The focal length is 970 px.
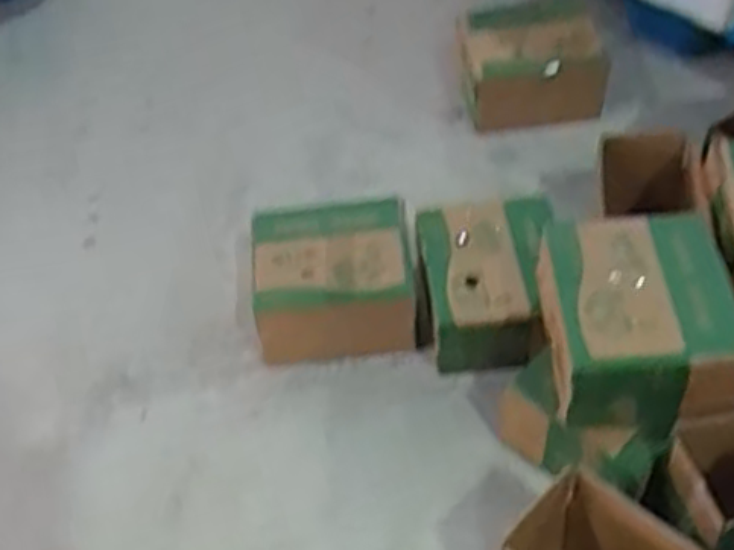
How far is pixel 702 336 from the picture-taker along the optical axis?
1.153 meters

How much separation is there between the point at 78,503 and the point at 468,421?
1.872 ft

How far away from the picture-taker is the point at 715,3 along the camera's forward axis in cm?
177.3

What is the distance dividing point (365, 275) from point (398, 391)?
0.625ft

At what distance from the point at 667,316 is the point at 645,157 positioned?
0.498 m

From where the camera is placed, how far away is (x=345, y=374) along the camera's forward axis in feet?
4.808

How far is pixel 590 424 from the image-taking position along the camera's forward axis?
1.210m

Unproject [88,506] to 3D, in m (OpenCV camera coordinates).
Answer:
(-0.378, 0.315, 1.311)

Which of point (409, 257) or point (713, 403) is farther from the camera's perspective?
point (409, 257)

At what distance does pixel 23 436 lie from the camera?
136.2cm

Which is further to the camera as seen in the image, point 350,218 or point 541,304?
point 350,218

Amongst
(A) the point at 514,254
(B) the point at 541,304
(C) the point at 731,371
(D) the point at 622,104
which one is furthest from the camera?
(D) the point at 622,104

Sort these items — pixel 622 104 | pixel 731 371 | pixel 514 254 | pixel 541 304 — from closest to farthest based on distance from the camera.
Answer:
1. pixel 731 371
2. pixel 541 304
3. pixel 514 254
4. pixel 622 104

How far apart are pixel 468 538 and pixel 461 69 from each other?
2.917 feet

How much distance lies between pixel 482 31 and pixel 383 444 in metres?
0.783

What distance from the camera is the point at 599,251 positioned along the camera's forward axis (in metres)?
1.185

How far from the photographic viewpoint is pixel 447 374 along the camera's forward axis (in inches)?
57.72

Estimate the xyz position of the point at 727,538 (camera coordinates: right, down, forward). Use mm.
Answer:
(389, 285, 1058)

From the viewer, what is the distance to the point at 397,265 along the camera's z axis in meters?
1.413

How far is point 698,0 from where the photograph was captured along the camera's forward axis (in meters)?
1.804

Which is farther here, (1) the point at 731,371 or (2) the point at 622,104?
(2) the point at 622,104

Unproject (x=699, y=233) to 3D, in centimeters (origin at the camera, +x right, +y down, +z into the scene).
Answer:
(44.0, -5.5, 129.3)

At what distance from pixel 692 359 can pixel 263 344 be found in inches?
24.23
